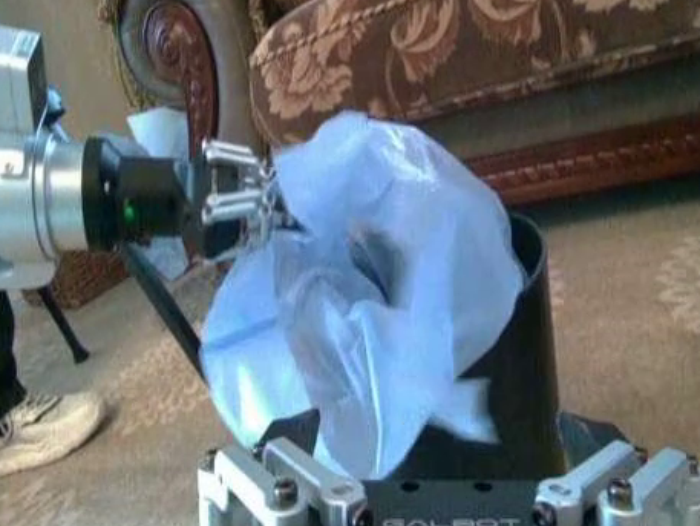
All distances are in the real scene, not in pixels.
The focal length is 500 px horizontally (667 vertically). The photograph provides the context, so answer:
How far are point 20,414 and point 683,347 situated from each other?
1.08m

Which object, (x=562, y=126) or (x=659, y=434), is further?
(x=562, y=126)

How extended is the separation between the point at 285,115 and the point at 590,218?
661 millimetres

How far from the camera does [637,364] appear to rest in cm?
65.1

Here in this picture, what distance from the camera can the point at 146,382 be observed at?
1077 mm

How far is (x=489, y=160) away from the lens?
1002mm

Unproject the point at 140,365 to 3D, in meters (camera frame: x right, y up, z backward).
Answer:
(-0.454, -0.169, -1.149)

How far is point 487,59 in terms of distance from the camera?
878 mm

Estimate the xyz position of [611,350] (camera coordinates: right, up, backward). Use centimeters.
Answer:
(38.6, -9.7, -69.1)

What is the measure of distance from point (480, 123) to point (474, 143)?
1.36 inches

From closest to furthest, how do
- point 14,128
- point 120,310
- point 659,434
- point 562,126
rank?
point 14,128 → point 659,434 → point 562,126 → point 120,310

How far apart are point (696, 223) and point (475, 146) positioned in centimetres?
44.1

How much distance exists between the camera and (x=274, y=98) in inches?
40.95

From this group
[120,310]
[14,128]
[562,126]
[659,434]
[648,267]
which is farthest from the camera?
[120,310]

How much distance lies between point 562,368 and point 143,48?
101.5cm

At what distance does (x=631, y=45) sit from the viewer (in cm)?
78.9

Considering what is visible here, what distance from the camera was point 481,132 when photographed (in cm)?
98.8

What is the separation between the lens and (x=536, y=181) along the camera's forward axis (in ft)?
3.18

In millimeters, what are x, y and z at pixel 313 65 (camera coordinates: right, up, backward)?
(-69, 293, -999)

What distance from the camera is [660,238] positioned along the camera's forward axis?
2.882 ft

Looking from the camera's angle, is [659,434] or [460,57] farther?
[460,57]

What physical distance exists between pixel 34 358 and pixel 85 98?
65.64 inches
